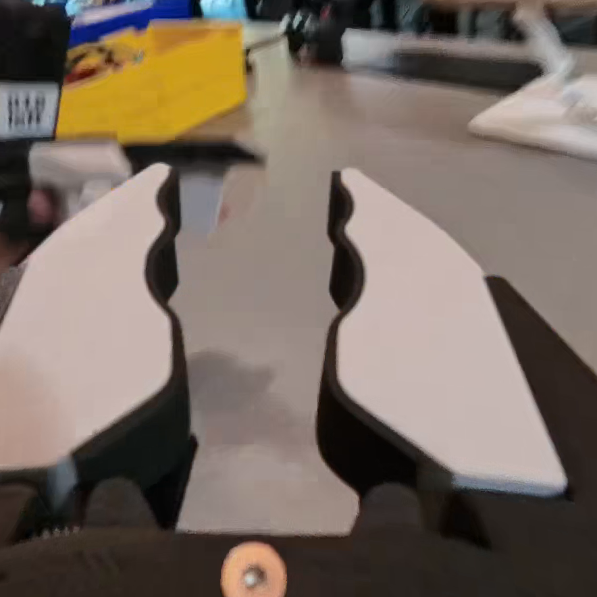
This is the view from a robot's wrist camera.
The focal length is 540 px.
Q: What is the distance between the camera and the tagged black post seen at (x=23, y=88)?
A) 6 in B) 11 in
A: B) 11 in
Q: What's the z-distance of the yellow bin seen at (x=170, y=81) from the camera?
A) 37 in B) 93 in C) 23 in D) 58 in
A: C) 23 in
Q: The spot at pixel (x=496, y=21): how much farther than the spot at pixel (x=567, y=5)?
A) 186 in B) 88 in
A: B) 88 in
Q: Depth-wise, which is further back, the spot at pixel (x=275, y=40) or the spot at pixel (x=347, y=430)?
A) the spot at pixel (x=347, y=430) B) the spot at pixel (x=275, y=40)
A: B) the spot at pixel (x=275, y=40)
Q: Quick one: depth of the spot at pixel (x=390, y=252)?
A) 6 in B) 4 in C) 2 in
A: B) 4 in
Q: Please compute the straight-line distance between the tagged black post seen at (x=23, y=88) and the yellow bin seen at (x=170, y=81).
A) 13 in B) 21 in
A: A) 13 in
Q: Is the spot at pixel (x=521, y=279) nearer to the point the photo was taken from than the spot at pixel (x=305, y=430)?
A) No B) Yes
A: A) No
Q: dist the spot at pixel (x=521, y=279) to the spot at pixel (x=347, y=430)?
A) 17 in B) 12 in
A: B) 12 in
